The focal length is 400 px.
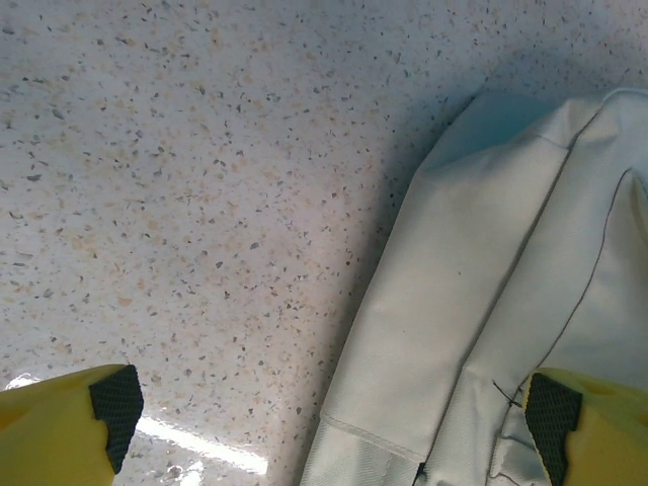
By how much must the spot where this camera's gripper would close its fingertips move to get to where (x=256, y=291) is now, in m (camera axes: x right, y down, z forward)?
(-0.035, -0.010, 0.102)

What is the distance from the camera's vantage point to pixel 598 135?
0.17 meters

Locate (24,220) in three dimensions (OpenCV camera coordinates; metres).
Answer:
(-0.114, -0.008, 0.149)

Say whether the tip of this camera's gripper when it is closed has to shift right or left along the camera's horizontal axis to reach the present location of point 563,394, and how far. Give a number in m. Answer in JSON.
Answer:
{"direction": "right", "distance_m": 0.047}

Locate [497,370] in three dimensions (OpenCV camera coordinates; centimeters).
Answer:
(8.5, 6.2, 19.1)

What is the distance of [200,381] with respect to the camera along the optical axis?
0.622ft

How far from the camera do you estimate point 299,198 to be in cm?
19.8

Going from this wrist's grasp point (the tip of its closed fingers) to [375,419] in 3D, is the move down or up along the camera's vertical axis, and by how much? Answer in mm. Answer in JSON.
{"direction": "down", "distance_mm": 55}

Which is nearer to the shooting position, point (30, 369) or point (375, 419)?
point (30, 369)

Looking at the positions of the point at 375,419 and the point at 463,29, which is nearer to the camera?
the point at 375,419

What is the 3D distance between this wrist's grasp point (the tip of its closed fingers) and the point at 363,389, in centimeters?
11.2

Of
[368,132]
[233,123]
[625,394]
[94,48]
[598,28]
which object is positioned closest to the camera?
[625,394]

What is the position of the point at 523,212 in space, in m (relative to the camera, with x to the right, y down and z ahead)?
(0.091, -0.014, 0.178)

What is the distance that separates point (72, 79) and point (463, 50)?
7.92 inches

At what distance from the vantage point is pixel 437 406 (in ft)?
0.65

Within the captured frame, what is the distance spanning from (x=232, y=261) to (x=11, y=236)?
0.09 meters

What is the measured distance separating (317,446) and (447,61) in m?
0.22

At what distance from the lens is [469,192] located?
0.18 metres

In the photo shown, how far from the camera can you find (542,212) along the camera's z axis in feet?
0.58

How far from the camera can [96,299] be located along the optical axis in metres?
0.16

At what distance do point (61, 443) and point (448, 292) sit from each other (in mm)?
160

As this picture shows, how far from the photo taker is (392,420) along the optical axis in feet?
0.65

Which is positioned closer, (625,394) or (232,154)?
(625,394)

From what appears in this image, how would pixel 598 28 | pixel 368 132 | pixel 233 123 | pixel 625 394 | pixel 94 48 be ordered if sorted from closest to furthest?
pixel 625 394 → pixel 94 48 → pixel 233 123 → pixel 368 132 → pixel 598 28

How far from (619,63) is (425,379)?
0.936 feet

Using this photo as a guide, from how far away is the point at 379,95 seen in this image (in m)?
0.21

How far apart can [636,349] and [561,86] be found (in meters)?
0.18
